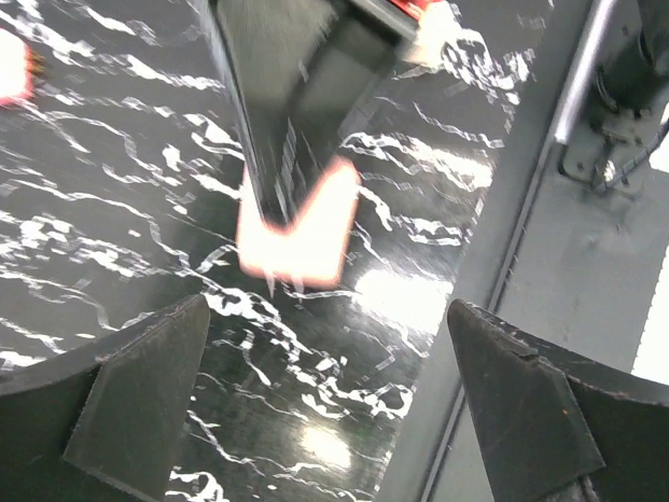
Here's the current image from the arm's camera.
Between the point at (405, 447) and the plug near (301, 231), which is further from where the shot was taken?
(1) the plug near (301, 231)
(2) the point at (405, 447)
2
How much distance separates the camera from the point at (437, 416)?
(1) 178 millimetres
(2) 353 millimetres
2
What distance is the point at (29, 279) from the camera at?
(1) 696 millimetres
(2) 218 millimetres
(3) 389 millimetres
3
